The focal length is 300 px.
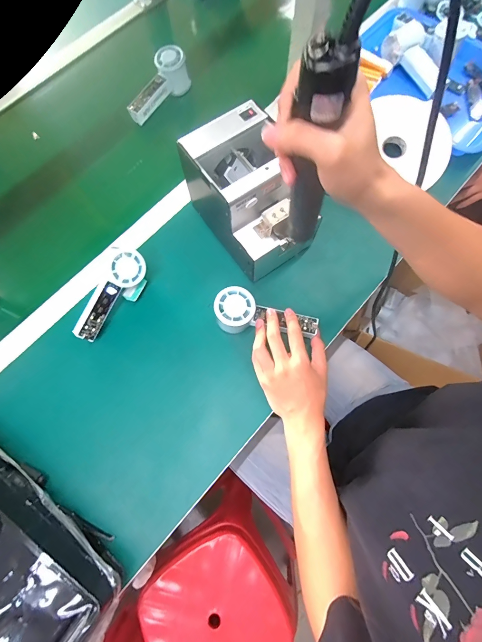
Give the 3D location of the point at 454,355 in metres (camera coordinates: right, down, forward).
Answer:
(0.749, 0.121, 1.066)

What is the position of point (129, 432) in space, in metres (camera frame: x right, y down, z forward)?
(-0.162, 0.162, 0.441)

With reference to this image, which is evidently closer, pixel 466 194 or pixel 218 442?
pixel 218 442

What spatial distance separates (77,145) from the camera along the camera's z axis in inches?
39.41

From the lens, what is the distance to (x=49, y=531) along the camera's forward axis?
0.358 metres

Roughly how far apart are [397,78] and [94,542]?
949mm

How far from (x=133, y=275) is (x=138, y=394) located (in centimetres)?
18.2

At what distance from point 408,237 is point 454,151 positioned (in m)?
0.376

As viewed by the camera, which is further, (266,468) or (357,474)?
(266,468)

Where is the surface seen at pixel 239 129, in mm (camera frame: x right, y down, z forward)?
(-2, -258, 409)

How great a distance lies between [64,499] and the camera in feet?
1.357

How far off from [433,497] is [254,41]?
1.698 metres

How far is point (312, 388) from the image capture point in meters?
0.402

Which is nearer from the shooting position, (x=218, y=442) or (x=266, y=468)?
(x=218, y=442)

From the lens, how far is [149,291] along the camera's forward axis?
49.5cm

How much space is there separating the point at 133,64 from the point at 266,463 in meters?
1.082

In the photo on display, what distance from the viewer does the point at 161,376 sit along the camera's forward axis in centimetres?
47.2

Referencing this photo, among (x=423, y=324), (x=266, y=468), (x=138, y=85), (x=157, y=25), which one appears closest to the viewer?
(x=266, y=468)

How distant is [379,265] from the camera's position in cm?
48.7

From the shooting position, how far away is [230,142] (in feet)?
1.356

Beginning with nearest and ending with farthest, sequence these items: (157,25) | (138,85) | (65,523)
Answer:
(65,523)
(157,25)
(138,85)

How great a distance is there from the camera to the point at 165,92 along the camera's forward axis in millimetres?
612

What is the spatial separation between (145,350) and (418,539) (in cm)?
40.0
